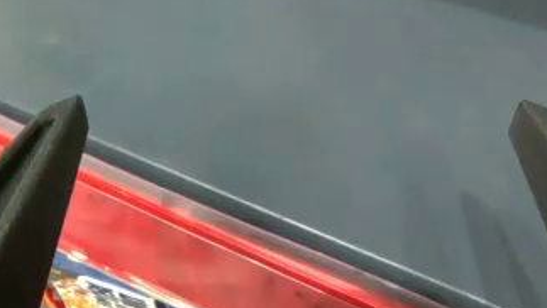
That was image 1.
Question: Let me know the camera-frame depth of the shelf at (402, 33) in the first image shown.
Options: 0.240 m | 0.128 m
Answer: 0.240 m

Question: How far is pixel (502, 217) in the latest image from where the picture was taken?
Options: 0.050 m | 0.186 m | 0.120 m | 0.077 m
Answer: 0.186 m

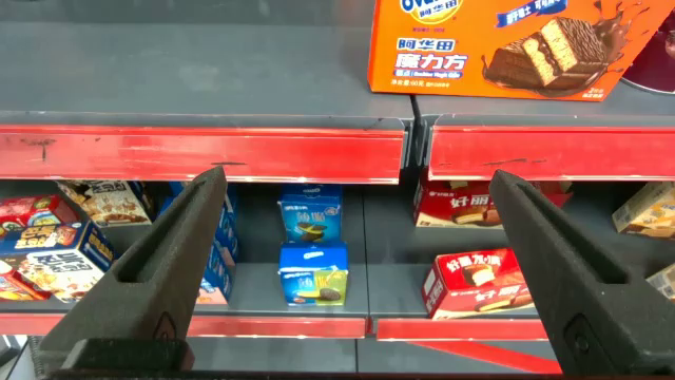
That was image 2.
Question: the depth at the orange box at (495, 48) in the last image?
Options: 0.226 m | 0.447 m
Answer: 0.226 m

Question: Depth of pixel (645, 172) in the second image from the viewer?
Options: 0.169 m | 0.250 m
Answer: 0.250 m

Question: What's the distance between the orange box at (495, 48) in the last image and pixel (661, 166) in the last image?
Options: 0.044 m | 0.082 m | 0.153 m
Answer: 0.153 m

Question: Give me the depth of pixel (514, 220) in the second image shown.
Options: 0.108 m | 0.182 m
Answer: 0.108 m

